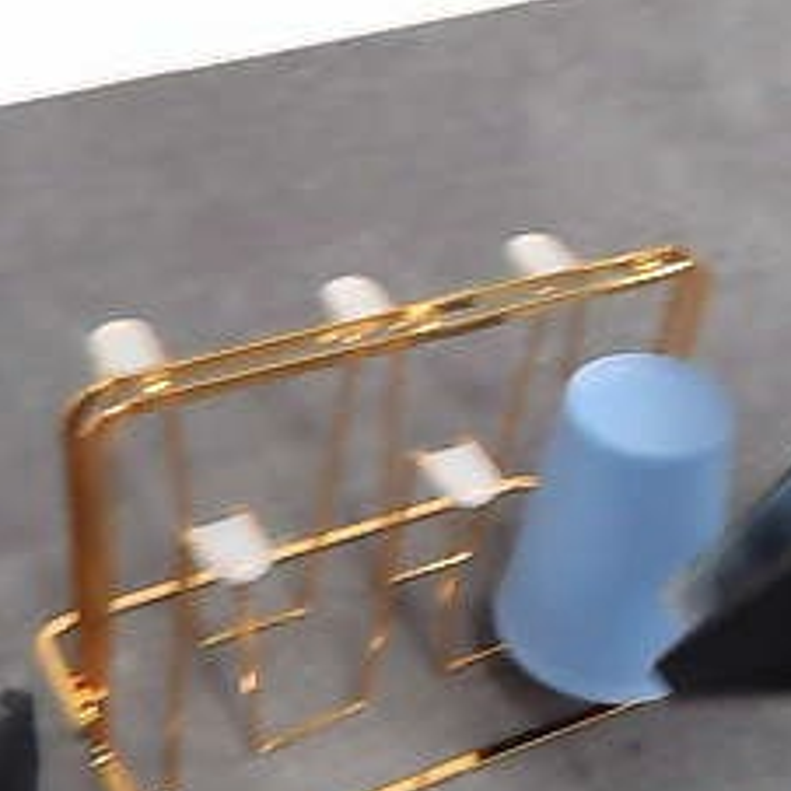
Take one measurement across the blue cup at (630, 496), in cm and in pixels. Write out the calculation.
Real span ≈ 13.0 cm
Edge pixels: (565, 692), (677, 360)
Span in pixels = √((677 - 565)² + (692 - 360)²) = 350 px
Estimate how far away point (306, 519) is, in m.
0.68
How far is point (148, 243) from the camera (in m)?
0.81
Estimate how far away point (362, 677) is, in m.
0.62
